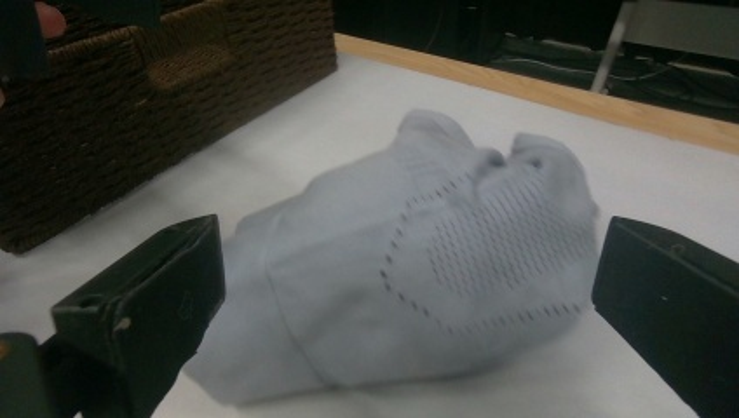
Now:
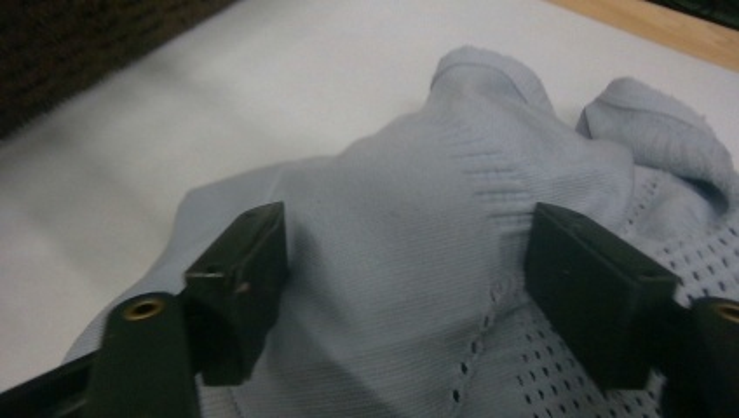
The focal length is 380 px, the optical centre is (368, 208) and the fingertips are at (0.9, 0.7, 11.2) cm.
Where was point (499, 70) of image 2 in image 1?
[432, 120]
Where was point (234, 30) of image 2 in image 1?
[273, 124]
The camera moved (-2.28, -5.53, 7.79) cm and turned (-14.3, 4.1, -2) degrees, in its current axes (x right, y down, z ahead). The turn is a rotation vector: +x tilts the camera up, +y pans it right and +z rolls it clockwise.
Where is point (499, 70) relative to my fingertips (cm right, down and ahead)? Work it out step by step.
In image 1: (432, 120)
Lens distortion: small
Corrected for the turn = (432, 120) rotated by (14.3, -4.1, 2) degrees = (414, 15)
Shift in x = 414 - 499 = -85 px
Pixels from centre = 414 - 368 = 46 px
Depth = (focal length * move right - pixels from centre * move ahead) / shift = (380 * (-2.28) - 46 * 7.79) / (-85) = (-866.4 - 358.34) / (-85) = -1224.74 / (-85) = 14.4 cm
Right of the camera = (x - centre x) * depth / focal length = (499 - 368) * 14.4 / 380 = 5.0 cm
Down from the camera = (y - centre y) * depth / focal length = (70 - 208) * 14.4 / 380 = -5.2 cm
Offset = (right, down, depth) - fingertips = (5.0, -5.2, 14.4) - (0.9, 0.7, 11.2) = (4.1, -5.9, 3.2) cm
Between the fingers? no
